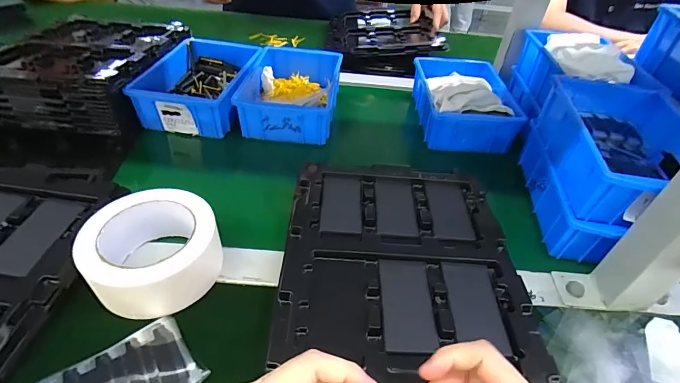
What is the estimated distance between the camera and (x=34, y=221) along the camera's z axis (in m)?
0.382

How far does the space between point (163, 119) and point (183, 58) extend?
0.556ft

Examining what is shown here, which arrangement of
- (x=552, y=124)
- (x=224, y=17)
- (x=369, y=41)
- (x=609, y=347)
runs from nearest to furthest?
(x=609, y=347)
(x=552, y=124)
(x=369, y=41)
(x=224, y=17)

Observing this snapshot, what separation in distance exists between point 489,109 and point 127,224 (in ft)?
1.620

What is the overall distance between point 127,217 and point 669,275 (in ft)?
1.641

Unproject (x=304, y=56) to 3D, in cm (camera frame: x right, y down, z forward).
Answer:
(-6.3, -24.0, 66.4)

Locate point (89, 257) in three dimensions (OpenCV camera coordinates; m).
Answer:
(-0.210, 0.055, 0.316)

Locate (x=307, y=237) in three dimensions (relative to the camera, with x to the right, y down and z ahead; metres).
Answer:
(-0.032, 0.046, 0.369)

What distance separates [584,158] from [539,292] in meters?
0.142

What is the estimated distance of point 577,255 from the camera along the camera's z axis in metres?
0.404

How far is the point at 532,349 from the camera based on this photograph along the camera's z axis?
289 millimetres

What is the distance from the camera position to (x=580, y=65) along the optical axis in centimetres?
53.7

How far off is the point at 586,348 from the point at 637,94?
33.7cm

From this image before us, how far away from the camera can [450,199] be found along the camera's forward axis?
0.431 m

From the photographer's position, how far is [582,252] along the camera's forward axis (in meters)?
0.397

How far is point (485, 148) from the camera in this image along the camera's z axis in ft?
1.813

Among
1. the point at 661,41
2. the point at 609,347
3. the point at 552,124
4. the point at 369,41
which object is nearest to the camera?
the point at 609,347

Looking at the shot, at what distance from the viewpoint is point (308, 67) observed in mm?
671

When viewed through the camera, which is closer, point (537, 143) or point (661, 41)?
point (537, 143)

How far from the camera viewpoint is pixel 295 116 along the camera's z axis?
0.525 meters

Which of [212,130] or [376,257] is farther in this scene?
[212,130]

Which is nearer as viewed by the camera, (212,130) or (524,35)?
(212,130)

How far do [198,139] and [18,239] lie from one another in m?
0.254
